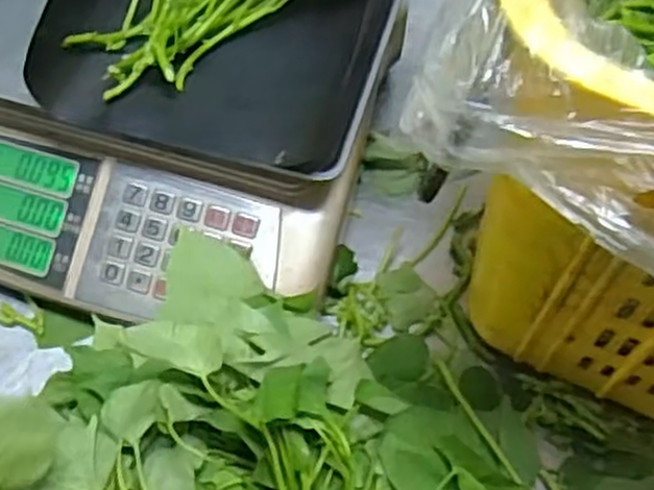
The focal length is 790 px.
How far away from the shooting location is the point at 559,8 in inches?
13.44

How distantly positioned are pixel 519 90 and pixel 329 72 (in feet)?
0.838

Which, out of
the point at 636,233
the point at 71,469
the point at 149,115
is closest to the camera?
the point at 636,233

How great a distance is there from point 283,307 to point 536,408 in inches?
7.13

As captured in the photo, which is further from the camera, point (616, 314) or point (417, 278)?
point (417, 278)

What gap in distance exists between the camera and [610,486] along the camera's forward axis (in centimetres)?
52.9

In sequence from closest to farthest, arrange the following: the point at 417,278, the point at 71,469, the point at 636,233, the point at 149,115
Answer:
the point at 636,233, the point at 71,469, the point at 149,115, the point at 417,278

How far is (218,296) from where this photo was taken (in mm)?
511

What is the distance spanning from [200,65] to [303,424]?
0.270 m

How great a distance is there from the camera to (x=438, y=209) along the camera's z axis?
639 millimetres

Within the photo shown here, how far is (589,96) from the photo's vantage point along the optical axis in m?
0.316

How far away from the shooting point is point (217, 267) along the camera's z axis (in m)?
0.523

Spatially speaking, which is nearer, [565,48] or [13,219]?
[565,48]

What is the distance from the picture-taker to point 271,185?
1.846 ft

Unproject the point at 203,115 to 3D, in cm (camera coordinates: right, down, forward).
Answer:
(-8.6, -9.1, 54.2)

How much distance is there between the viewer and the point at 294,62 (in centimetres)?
57.0

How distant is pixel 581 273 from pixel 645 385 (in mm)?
120

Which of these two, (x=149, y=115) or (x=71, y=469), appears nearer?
(x=71, y=469)

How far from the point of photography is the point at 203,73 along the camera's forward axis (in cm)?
56.5

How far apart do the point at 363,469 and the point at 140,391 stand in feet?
0.465

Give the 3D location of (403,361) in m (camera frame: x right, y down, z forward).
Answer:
(0.049, 0.078, 0.555)

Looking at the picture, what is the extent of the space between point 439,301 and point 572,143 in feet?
0.961

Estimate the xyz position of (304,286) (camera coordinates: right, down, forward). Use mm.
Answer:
(-17, 28, 551)
